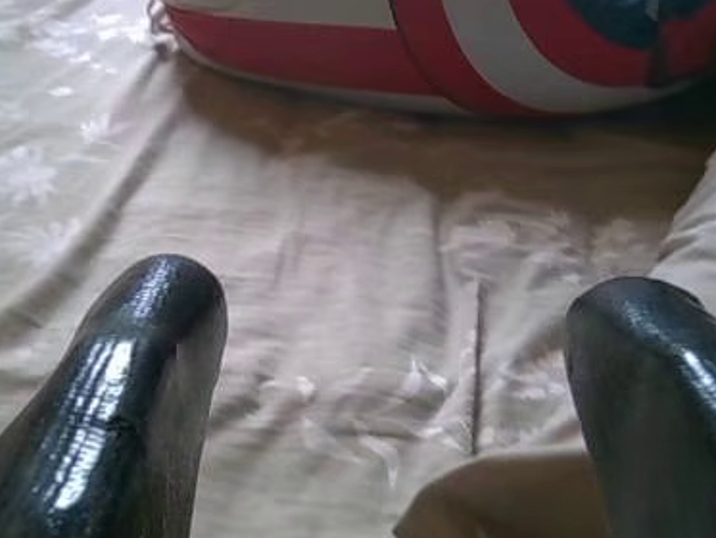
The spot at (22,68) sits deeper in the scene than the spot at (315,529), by 375 mm.
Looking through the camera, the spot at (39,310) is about 522 mm away.
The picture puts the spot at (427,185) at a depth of 707 mm.
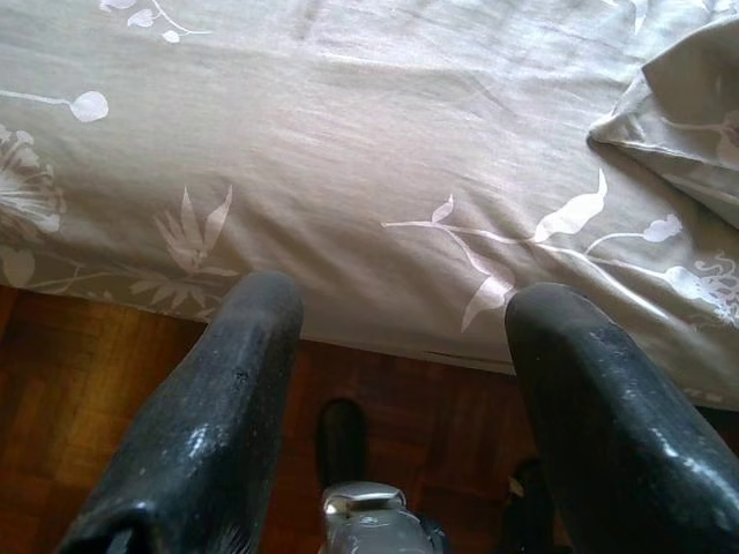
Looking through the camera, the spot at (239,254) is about 298 mm away.
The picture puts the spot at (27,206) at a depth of 292 mm.
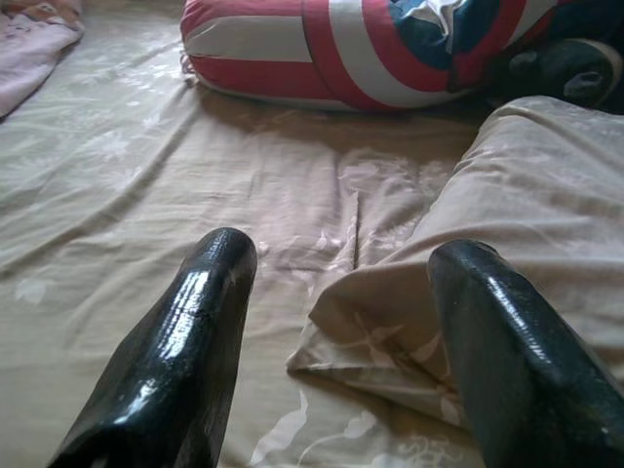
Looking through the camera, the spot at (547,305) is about 71 mm away.
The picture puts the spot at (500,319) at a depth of 69 mm.
